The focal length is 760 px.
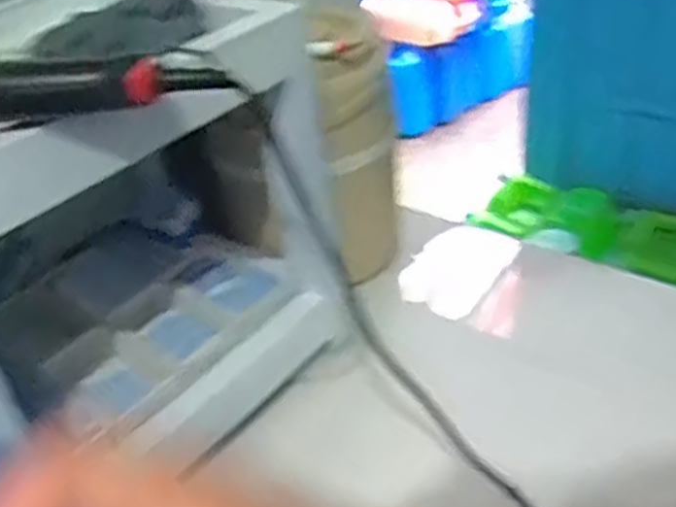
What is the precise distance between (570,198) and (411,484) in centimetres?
136.1

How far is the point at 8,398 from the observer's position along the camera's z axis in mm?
483

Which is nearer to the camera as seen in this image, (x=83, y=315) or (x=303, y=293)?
(x=303, y=293)

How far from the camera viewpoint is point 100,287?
0.847 m

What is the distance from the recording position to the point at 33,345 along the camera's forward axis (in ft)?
2.759

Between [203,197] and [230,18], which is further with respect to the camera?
[203,197]

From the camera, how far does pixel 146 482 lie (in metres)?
0.233

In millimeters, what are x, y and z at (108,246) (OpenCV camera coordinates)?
(-254, -8, 840)

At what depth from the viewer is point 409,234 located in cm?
107.3

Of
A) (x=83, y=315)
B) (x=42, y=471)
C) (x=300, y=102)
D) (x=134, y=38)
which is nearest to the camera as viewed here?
(x=42, y=471)

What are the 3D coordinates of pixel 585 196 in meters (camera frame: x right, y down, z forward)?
(0.600, -0.138, 1.843)

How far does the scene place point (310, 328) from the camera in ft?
2.555

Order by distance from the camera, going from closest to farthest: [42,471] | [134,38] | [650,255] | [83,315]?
1. [42,471]
2. [134,38]
3. [83,315]
4. [650,255]

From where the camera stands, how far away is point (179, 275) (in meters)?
0.805

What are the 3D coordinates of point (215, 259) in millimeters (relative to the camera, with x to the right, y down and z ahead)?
(-129, 7, 794)

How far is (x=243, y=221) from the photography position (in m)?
0.820

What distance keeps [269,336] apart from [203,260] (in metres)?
0.105

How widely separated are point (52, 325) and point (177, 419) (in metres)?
0.178

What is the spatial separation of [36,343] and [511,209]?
139.8 cm

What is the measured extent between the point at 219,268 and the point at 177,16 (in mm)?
268

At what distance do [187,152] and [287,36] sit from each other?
8.88 inches

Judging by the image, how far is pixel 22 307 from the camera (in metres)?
0.835

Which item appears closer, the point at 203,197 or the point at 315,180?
the point at 315,180
